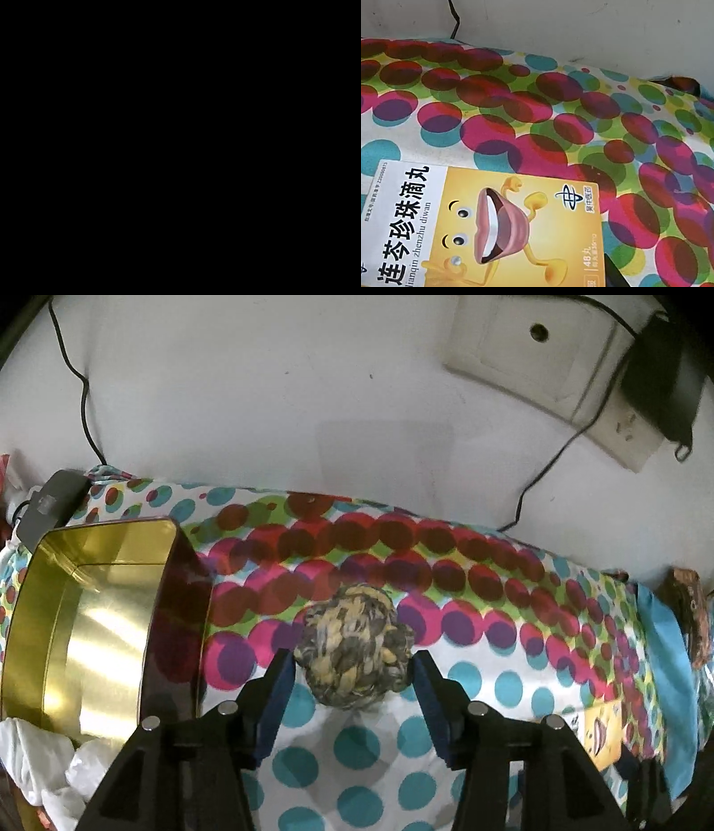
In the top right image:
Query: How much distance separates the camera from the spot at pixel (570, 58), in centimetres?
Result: 23.7 cm
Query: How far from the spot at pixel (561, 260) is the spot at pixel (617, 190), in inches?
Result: 2.8 in
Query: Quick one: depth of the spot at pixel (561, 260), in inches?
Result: 3.6 in
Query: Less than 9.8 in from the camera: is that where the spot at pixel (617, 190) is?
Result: Yes
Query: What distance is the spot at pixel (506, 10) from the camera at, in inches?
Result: 8.3 in
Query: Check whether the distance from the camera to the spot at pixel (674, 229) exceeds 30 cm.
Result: No
